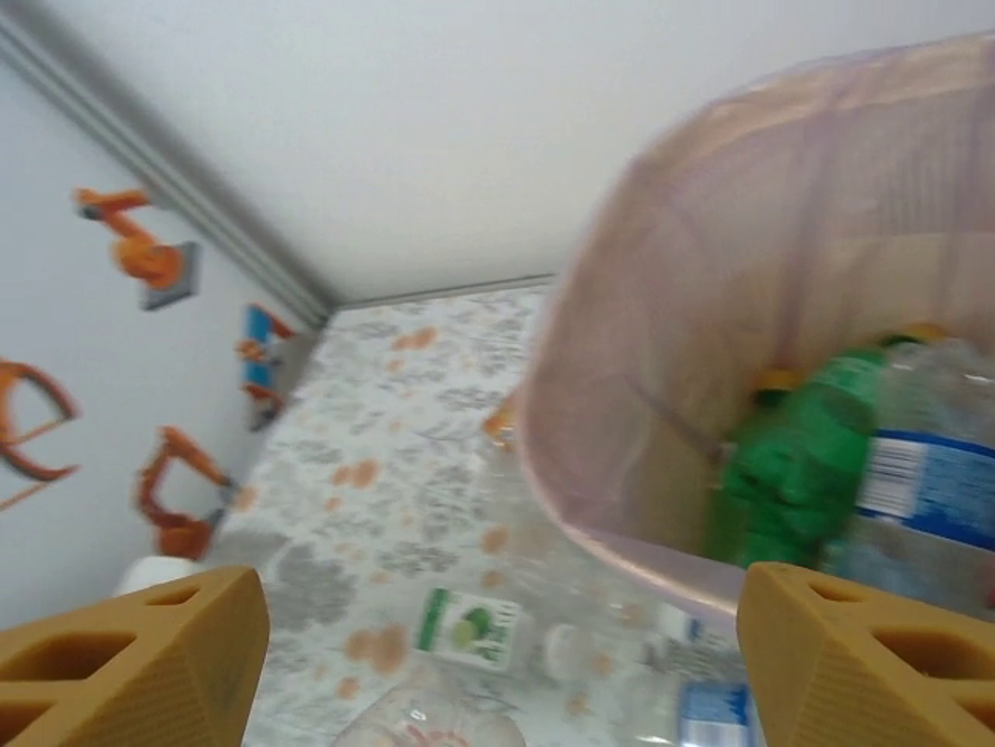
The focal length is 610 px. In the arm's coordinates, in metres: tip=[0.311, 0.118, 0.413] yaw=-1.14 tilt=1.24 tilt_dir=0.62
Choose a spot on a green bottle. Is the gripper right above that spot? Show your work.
Green bottle: pixel (801, 452)
Going straight down, the gripper lands: below the picture
Gap right in the picture ≈ 0.052 m
Gap up in the picture ≈ 0.137 m
Picture right, in the arm's axes = (cos(yaw), sin(yaw)) = (cos(-1.14), sin(-1.14)) = (0.418, -0.909)
Picture up, in the arm's axes = (-sin(yaw), cos(yaw)) = (0.909, 0.418)
Move = gap right * picture right + gap up * picture up = 0.052 * (0.418, -0.909) + 0.137 * (0.909, 0.418) = (0.146, 0.010) m
Goal = tip + move = (0.311, 0.118) + (0.146, 0.010) = (0.457, 0.128) m
Length of the move = sqrt(0.146^2 + 0.010^2) = 0.146 m
Lined up (within 0.02 m)? 0.146 >= 0.02, so no
